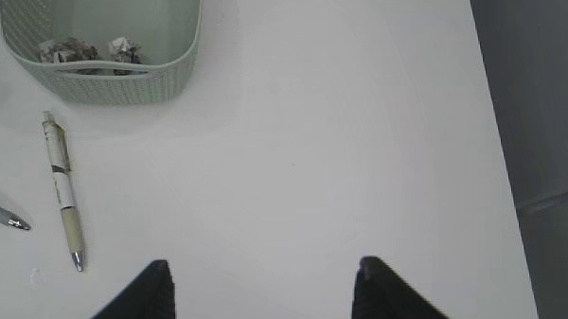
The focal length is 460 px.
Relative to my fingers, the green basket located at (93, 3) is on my left.
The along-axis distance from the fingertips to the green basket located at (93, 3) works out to 407 millimetres.
